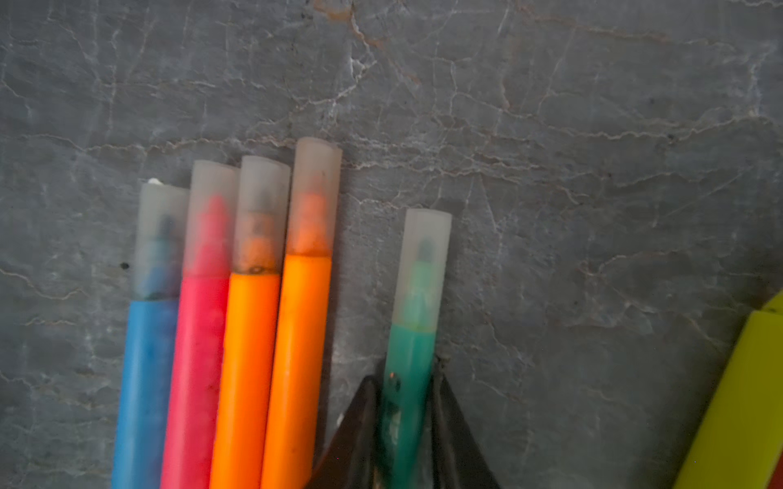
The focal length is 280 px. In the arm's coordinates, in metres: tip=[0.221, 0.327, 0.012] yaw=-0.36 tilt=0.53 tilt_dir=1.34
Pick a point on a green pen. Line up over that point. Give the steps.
Green pen: pixel (413, 351)
Going straight down, the gripper lands at: (398, 392)
Error right in the picture ≈ 0.004 m
Error up in the picture ≈ 0.017 m
Picture right, in the arm's axes = (cos(yaw), sin(yaw)) = (cos(-0.36), sin(-0.36)) = (0.936, -0.352)
Picture up, in the arm's axes = (-sin(yaw), cos(yaw)) = (0.352, 0.936)
Move = error right * picture right + error up * picture up = 0.004 * (0.936, -0.352) + 0.017 * (0.352, 0.936) = (0.010, 0.015) m
Target = tip + move = (0.221, 0.327) + (0.010, 0.015) = (0.231, 0.342) m
Length of the move = sqrt(0.010^2 + 0.015^2) = 0.018 m
Lined up before the move (within 0.02 m)? 0.018 < 0.02, so yes
